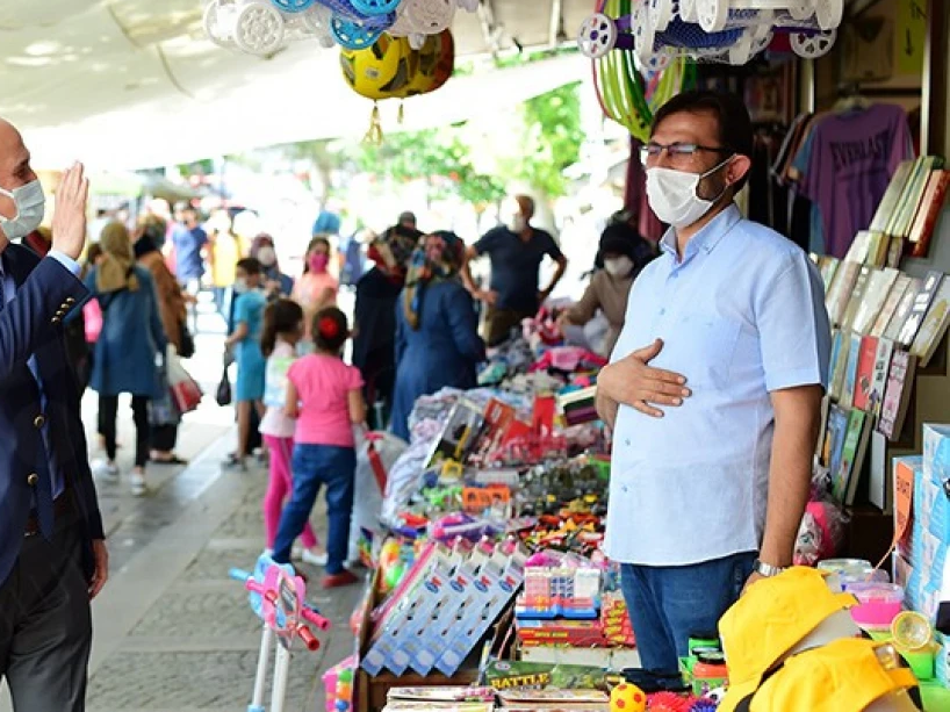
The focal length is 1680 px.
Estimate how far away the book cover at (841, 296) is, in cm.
668.4
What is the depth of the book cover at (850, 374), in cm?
622.3
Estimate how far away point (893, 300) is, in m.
5.980
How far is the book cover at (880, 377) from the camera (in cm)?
580.5
